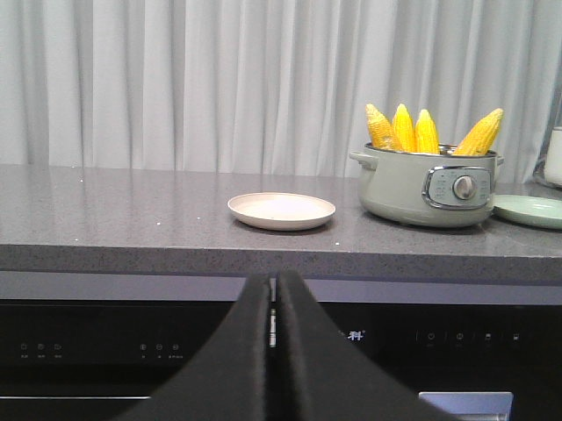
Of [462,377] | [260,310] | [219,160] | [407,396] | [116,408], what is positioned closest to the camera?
[407,396]

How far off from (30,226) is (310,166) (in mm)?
757

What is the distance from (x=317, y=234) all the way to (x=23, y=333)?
463 millimetres

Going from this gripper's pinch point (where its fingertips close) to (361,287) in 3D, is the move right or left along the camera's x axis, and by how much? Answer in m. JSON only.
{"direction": "right", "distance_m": 0.136}

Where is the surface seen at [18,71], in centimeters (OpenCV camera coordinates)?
(-67.4, -32.0, 116.9)

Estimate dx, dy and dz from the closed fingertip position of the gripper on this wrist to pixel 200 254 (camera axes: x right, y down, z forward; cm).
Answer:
(-10.3, 6.2, 50.8)

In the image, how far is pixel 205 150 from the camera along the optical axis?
1.220 m

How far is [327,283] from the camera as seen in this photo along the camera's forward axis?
2.160 ft

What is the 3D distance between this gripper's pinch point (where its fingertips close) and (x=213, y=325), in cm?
57.6

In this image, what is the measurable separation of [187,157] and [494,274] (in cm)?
83.0

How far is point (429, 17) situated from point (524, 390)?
906mm

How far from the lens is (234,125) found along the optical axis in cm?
121.4

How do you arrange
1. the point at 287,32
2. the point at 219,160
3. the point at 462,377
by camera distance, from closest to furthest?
the point at 462,377
the point at 287,32
the point at 219,160

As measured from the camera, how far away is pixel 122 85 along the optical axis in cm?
118.0

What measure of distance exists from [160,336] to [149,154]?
665 millimetres

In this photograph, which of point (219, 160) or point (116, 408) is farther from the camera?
point (219, 160)

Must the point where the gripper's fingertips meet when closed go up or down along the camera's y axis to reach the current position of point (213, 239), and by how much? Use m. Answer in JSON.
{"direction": "down", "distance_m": 0.044}

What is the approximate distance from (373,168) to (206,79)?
590 mm

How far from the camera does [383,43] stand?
117.0cm

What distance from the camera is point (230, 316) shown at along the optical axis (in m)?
0.092

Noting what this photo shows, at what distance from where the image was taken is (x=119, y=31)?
115.0 cm

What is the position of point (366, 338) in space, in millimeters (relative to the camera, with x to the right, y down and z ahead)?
(148, 231, 684)

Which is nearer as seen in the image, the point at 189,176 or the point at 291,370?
the point at 291,370

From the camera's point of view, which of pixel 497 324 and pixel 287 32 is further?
pixel 287 32

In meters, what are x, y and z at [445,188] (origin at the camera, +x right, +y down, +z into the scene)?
(0.284, -0.005, 0.716)

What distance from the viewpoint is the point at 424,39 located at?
1.181 m

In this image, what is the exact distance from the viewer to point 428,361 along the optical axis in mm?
699
